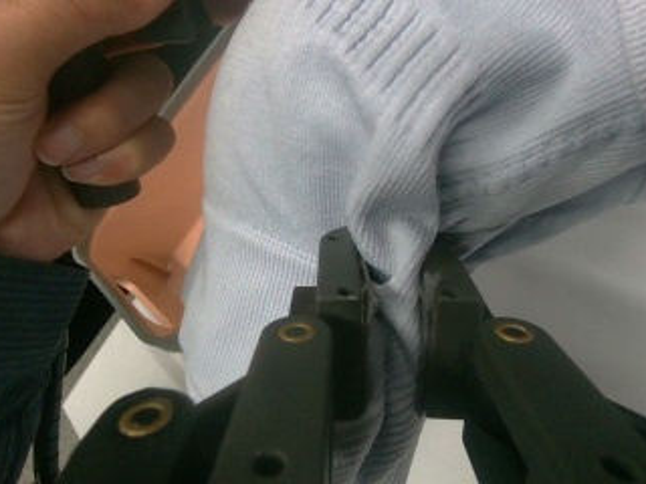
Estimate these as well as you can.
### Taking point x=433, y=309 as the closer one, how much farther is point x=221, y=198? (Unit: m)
About 0.042 m

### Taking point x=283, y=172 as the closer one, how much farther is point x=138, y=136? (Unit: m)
About 0.050 m

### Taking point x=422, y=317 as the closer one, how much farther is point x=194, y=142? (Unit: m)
About 0.307 m

